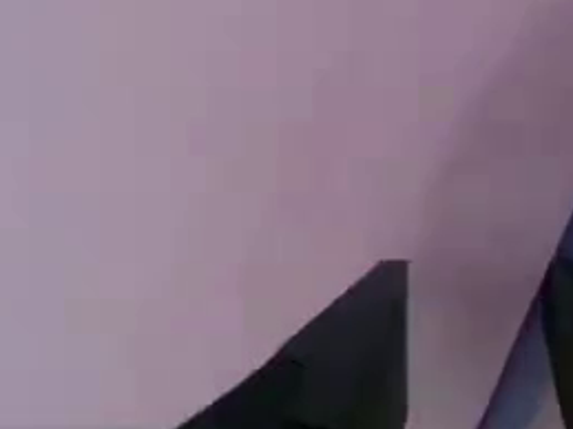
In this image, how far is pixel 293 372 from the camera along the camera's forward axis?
0.235 ft

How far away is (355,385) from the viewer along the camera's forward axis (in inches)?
2.68

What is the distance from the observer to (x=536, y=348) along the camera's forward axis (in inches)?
4.87

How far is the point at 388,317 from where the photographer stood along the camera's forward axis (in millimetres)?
84

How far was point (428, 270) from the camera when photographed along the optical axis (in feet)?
0.44

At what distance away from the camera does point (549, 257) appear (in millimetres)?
120

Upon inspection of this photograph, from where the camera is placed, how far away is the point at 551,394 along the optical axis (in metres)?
0.12
